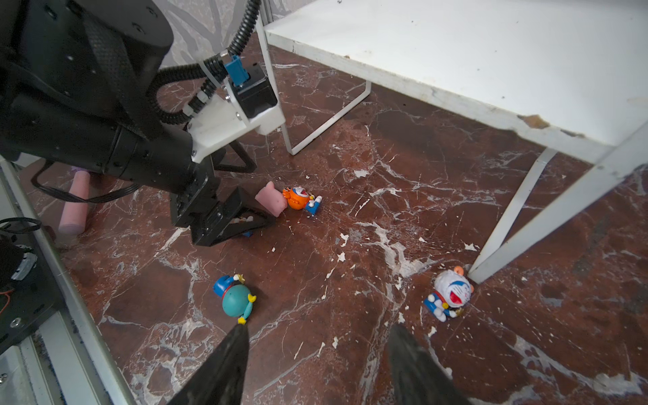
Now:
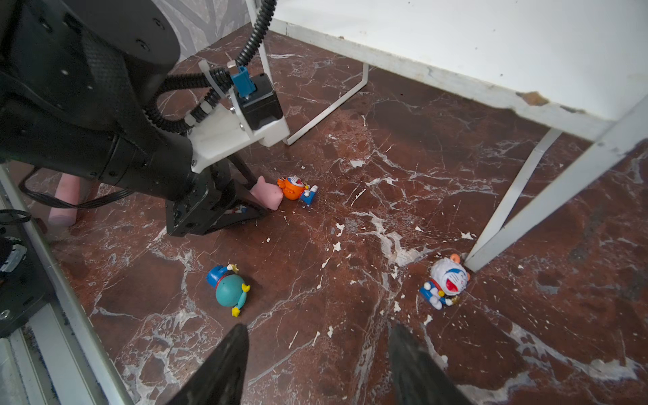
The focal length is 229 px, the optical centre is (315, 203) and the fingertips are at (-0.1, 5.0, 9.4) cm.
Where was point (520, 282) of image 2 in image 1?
[524, 294]
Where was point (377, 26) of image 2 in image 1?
[382, 46]
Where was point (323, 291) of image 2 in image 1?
[327, 302]
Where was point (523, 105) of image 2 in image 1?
[524, 127]
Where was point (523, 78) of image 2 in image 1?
[524, 100]
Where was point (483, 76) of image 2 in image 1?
[485, 98]
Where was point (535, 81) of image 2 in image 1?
[536, 102]
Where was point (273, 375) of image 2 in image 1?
[279, 385]
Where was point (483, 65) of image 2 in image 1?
[485, 87]
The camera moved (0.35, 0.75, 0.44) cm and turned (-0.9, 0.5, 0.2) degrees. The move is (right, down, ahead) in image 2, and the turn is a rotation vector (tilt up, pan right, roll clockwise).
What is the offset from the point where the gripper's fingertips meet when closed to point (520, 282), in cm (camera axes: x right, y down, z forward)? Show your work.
In image 1: (524, 294)
Lens distortion: small
Without the rotation = (524, 294) rotated by (0.9, -0.5, -0.2) degrees = (519, 288)
Parallax in y = 288 − 282 = 6 px, too small to triangulate
Depth by eye ≈ 22.1 cm
Right of the camera ≈ 19.9 cm
Down from the camera ≈ 7.1 cm
From the fingertips = (right, down, depth) − fingertips = (19.9, 7.1, 22.1) − (-0.1, 5.0, 9.4) = (20.0, 2.1, 12.7) cm
Between the fingers? no
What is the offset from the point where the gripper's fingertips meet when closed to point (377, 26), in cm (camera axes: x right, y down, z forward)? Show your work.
In image 1: (382, 46)
Lens distortion: small, but non-square pixels can throw off triangulation
Depth by eye ≈ 18.1 cm
Right of the camera ≈ 4.9 cm
Down from the camera ≈ -13.2 cm
From the fingertips = (right, down, depth) − fingertips = (4.9, -13.2, 18.1) − (-0.1, 5.0, 9.4) = (5.0, -18.2, 8.7) cm
Between the fingers? no
